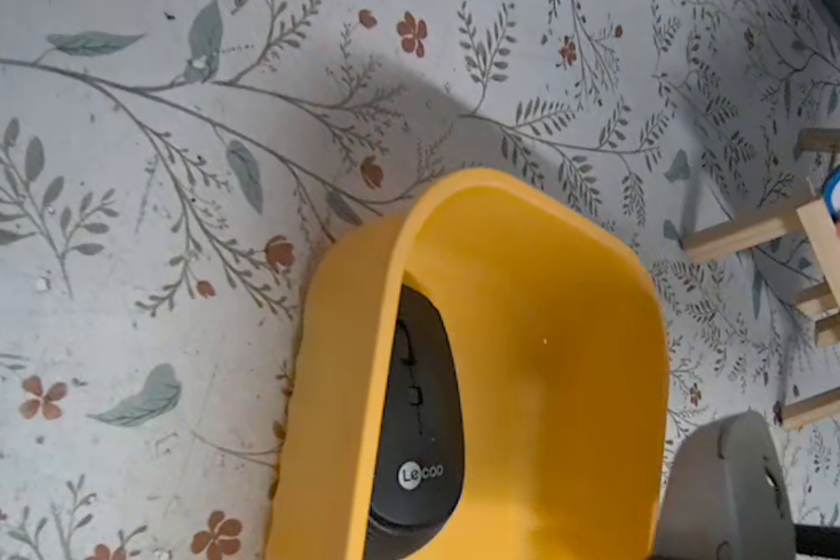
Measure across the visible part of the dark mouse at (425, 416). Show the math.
Real size ≈ 8.6 cm
Opposite edges: (408, 555), (438, 313)
Size in the image = √((438 − 408)² + (555 − 313)²) = 244 px
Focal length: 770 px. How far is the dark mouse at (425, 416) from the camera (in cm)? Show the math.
Distance from the camera = focal length × real size / size in the image = 770 × 8.6 / 244 = 27.1 cm
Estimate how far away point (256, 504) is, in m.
0.264
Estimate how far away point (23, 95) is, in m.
0.210
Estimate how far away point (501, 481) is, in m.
0.350
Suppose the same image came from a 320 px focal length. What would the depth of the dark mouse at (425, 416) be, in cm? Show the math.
Distance from the camera = focal length × real size / size in the image = 320 × 8.6 / 244 = 11.3 cm
